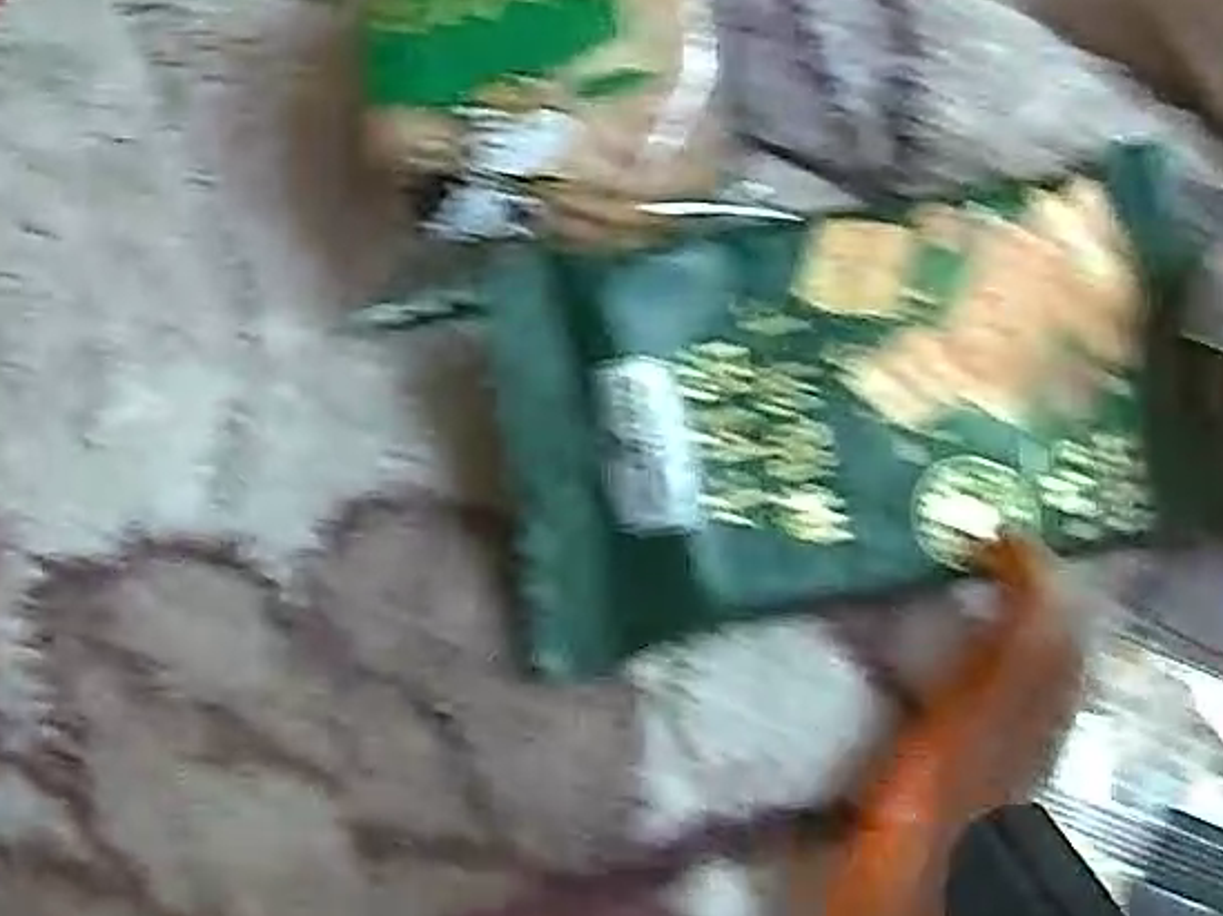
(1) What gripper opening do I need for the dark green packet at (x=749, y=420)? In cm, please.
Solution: 4.8
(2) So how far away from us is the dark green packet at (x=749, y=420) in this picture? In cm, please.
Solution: 16.6
